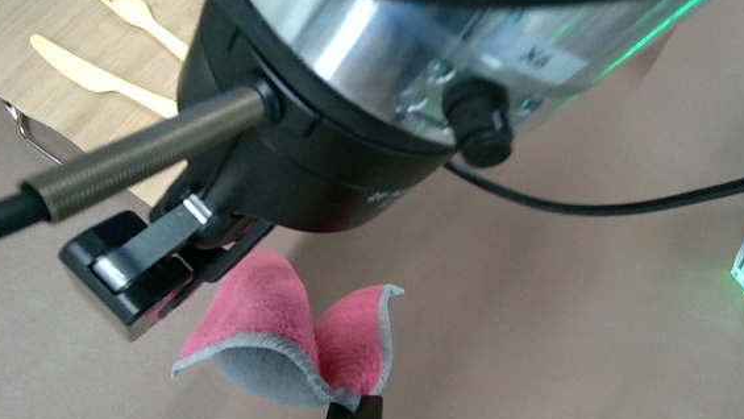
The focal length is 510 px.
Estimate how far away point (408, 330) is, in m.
0.562
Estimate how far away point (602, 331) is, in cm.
64.2
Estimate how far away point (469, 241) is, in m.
0.596
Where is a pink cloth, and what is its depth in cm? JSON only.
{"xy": [258, 332], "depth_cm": 16.0}
